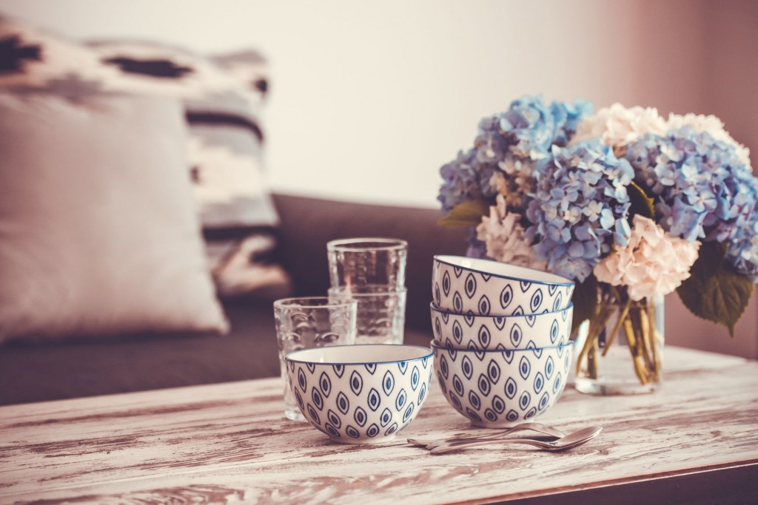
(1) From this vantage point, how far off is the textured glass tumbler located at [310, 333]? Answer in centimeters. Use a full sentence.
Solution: The textured glass tumbler located at [310, 333] sits 105.6cm from the camera.
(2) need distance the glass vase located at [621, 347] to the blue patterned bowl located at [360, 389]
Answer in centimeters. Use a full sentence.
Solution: The actual distance between the glass vase located at [621, 347] and the blue patterned bowl located at [360, 389] is close to 32.7cm.
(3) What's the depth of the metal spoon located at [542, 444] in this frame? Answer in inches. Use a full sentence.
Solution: The range from the camera to the metal spoon located at [542, 444] is 37.1in.
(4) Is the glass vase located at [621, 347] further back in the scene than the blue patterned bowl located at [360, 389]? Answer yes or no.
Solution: yes
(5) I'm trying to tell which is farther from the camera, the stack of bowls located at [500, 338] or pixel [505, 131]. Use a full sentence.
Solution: Between the stack of bowls located at [500, 338] and pixel [505, 131], the greater distance from the camera belongs to pixel [505, 131].
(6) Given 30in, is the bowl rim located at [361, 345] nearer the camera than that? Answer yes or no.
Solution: no
